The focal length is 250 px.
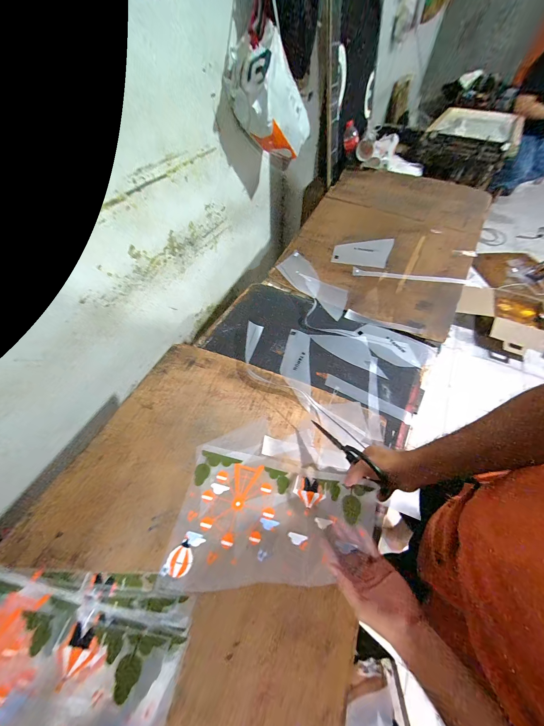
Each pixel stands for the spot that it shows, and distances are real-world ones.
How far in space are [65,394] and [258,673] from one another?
0.804 m

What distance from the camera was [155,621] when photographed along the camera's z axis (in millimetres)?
392

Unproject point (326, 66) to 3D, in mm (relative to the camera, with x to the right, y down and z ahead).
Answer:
(209, -1132, 959)

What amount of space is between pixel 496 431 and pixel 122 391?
1040 millimetres

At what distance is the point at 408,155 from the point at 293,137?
149.4 cm

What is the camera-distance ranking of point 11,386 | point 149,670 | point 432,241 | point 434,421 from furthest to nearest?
point 434,421 > point 432,241 > point 11,386 > point 149,670

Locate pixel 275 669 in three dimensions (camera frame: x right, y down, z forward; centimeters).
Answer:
(0.6, 45.8, 37.5)

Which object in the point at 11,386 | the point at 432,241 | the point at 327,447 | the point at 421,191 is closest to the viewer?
the point at 327,447

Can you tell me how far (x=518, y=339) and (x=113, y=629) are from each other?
2.278m

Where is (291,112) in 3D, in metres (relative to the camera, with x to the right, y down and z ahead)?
(0.066, -0.859, 0.860)

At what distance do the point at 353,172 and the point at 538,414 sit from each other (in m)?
1.210

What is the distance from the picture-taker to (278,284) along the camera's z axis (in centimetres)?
88.1

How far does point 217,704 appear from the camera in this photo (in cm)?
35.1

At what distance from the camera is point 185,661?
14.58 inches

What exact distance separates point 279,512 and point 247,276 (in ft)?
4.192

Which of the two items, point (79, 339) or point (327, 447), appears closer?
point (327, 447)

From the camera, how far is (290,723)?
0.349 meters

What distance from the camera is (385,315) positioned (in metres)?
0.789

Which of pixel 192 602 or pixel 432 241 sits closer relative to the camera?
pixel 192 602

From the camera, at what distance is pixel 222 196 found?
102.1 centimetres

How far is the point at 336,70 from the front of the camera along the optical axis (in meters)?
0.975

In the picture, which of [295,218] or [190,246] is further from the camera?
[295,218]

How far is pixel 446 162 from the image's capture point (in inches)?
77.76
